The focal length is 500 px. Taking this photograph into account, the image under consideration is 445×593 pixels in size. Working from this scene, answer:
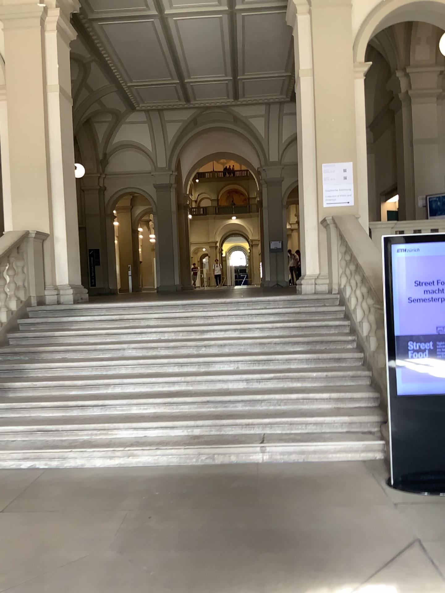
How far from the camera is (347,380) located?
4.98 metres

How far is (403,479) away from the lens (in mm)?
3510

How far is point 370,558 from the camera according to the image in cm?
269

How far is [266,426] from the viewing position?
4.38 m

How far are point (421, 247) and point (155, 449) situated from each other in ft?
9.07

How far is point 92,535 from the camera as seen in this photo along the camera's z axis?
10.0ft

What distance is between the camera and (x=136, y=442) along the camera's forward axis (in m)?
4.39

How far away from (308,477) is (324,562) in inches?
45.6

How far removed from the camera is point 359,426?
14.4 feet

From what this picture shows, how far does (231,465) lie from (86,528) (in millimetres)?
1328

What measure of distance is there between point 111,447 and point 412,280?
2877 mm

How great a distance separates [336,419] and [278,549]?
5.96 feet

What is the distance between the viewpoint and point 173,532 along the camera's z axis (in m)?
3.03

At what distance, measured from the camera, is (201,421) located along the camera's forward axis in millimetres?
4465

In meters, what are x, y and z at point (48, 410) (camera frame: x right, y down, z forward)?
(-1.62, 1.13, 4.65)

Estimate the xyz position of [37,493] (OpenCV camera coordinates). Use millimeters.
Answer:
(-1383, 1526, 3715)

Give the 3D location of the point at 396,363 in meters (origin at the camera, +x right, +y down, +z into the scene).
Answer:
(1.30, 0.55, 3.68)
